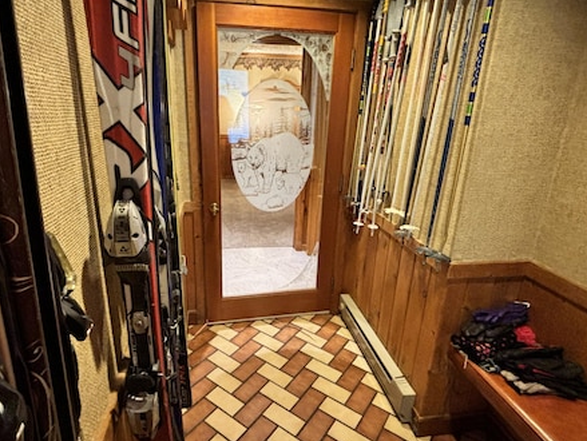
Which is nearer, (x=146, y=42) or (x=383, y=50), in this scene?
(x=146, y=42)

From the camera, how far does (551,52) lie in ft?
4.10

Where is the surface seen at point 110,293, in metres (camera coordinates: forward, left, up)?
(0.79, 0.47, -0.19)

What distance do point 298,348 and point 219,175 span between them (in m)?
1.23

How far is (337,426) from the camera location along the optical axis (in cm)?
160

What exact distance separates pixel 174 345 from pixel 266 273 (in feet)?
4.72

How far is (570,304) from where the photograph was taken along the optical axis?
133cm

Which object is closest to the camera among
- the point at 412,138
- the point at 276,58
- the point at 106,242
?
the point at 106,242

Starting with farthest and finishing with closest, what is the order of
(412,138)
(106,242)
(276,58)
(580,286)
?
(276,58)
(412,138)
(580,286)
(106,242)

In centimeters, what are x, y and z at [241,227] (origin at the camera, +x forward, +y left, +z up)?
(242, 41, -5)

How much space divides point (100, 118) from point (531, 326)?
5.83 feet

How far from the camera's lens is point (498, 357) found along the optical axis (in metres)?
1.38

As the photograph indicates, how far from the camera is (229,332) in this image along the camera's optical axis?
2245 millimetres

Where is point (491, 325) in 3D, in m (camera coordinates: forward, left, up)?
(1.45, -0.82, -0.44)

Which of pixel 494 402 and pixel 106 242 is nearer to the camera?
pixel 106 242

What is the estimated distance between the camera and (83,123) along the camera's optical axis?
0.64m

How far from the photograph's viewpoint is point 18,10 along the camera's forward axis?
40cm

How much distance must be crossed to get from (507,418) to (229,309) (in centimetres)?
164

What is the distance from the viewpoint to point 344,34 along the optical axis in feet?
6.46

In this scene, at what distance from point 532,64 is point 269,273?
199 cm

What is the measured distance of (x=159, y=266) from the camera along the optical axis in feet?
3.13

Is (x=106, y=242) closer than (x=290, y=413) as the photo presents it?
Yes

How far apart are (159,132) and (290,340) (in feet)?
5.49
